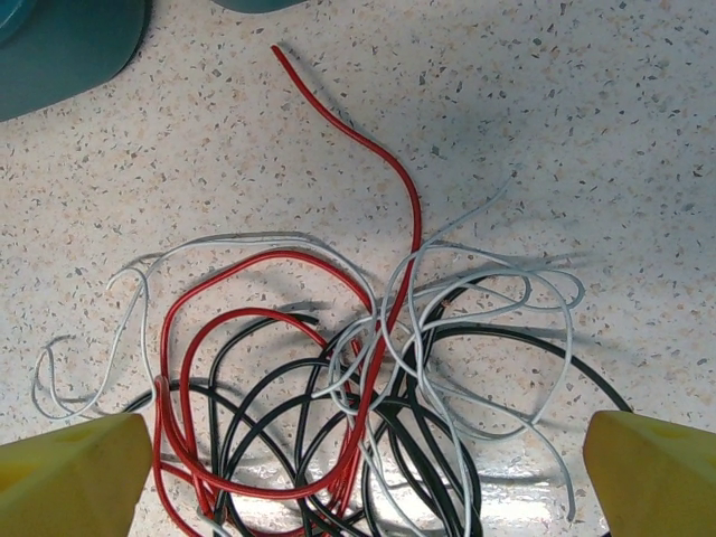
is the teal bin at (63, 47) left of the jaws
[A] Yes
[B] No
A
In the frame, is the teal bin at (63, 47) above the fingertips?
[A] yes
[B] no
A
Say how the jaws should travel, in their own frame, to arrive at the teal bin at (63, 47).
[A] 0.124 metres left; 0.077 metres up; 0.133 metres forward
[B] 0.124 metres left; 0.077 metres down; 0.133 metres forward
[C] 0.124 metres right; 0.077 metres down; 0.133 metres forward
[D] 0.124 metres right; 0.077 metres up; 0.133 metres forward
A
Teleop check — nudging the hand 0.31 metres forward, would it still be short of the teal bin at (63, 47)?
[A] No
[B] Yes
A
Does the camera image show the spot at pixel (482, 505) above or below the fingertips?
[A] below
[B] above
A
